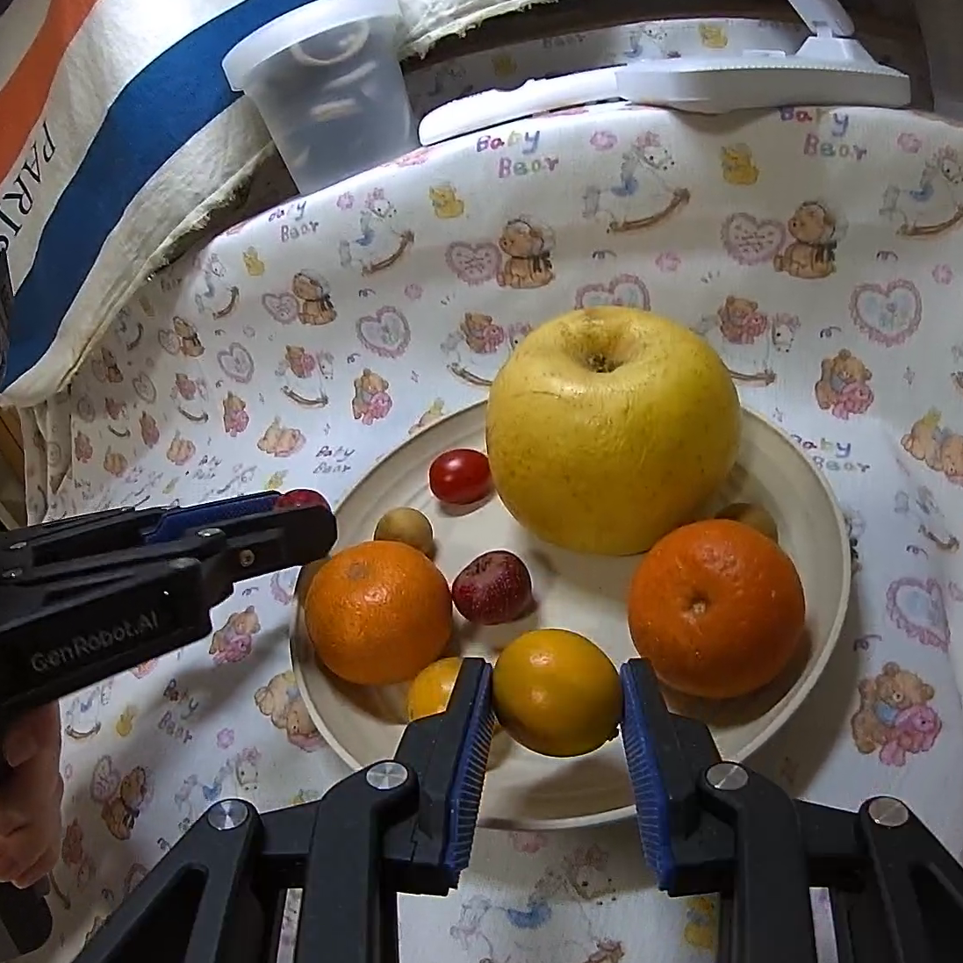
narrower than 40 millimetres, the big yellow apple?
No
